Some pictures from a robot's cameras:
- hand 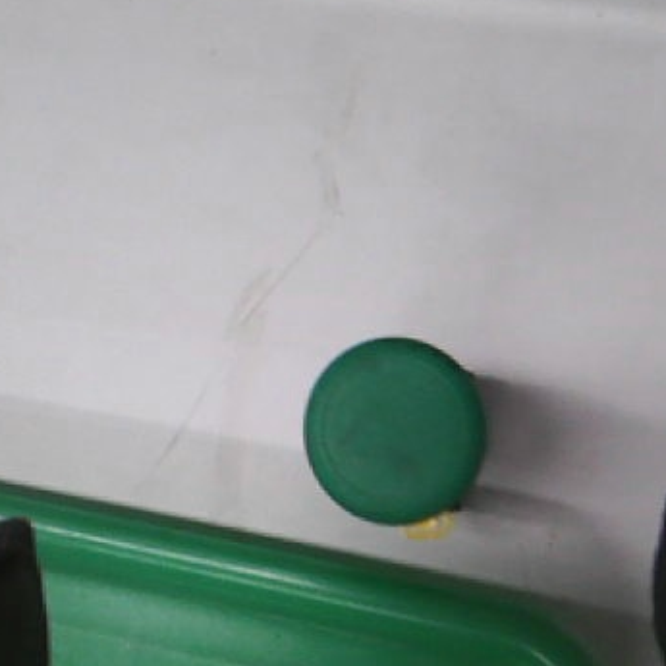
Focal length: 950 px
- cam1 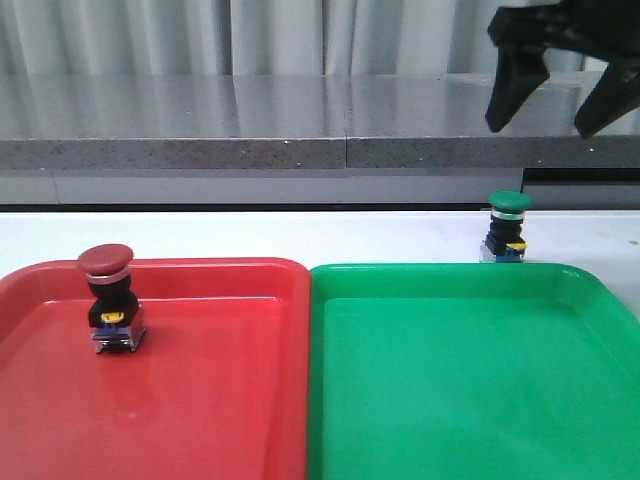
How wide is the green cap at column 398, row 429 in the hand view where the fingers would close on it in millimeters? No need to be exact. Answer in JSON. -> {"estimate_mm": 38}
